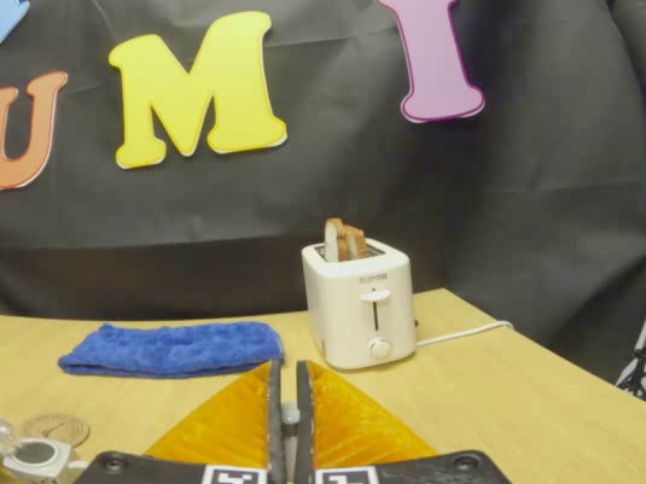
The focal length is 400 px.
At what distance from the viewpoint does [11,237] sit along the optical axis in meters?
0.685

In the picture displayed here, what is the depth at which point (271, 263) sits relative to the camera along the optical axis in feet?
2.292

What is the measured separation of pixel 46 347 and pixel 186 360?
0.315 meters

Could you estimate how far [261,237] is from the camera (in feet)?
2.247

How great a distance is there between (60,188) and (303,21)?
63.8 centimetres

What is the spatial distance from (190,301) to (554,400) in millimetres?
639

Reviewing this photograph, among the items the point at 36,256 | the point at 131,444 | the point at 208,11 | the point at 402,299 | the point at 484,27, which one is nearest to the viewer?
the point at 131,444

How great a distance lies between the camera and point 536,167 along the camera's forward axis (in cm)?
60.0

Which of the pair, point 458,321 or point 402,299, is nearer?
point 402,299

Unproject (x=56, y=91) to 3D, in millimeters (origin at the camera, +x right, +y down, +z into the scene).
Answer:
(-606, -369, 664)

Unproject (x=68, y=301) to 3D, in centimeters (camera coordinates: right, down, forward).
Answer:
(-55.2, 16.9, 71.5)

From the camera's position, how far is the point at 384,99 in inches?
24.35

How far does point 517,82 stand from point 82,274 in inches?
37.25

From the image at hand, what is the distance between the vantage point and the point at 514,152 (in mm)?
606

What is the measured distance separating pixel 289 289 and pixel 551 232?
0.495 meters

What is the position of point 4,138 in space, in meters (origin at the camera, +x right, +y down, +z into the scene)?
(-0.768, -0.254, 0.669)

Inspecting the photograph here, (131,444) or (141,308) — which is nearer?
(131,444)

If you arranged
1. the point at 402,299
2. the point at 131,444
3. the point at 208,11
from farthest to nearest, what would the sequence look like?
the point at 208,11, the point at 402,299, the point at 131,444

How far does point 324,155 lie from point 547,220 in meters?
0.426

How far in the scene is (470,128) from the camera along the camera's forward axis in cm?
61.3

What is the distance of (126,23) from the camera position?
0.642m

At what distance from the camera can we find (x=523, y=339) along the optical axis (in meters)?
0.479
